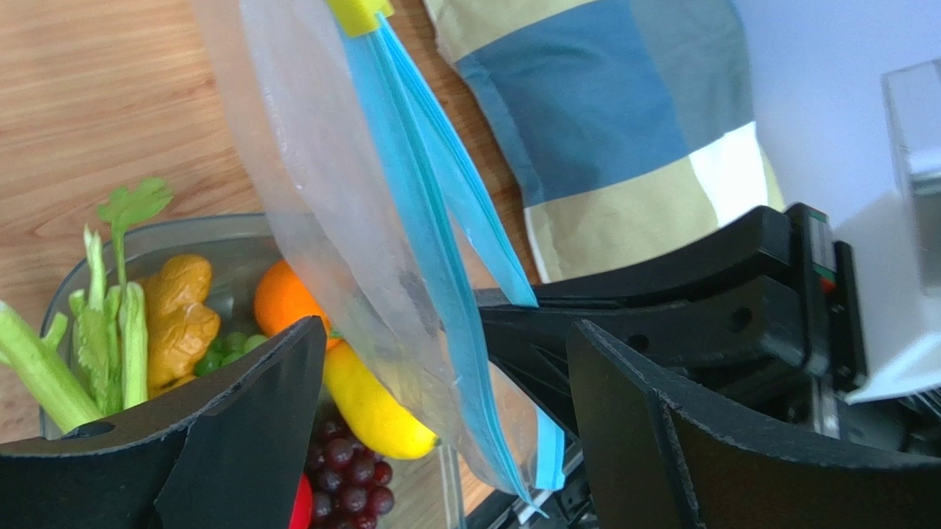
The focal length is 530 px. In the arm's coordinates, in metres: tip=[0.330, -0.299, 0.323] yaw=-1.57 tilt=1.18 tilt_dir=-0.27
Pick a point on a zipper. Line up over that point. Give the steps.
Zipper: pixel (432, 252)
Where the gripper would land: (224, 360)
Offset right in the image: about -0.003 m
Offset up in the image: about 0.023 m
Image right, in the arm's axes = (cos(yaw), sin(yaw)) = (cos(-1.57), sin(-1.57)) = (0.001, -1.000)
Image up, in the arm's axes = (-sin(yaw), cos(yaw)) = (1.000, 0.001)
Move = offset right * image right + offset up * image up = -0.003 * (0.001, -1.000) + 0.023 * (1.000, 0.001) = (0.023, 0.003) m
Goal = tip + move = (0.330, -0.299) + (0.023, 0.003) = (0.353, -0.296) m
Length of the move = sqrt(0.023^2 + 0.003^2) = 0.023 m
Lined up to begin with (within 0.02 m)? 0.023 >= 0.02, so no
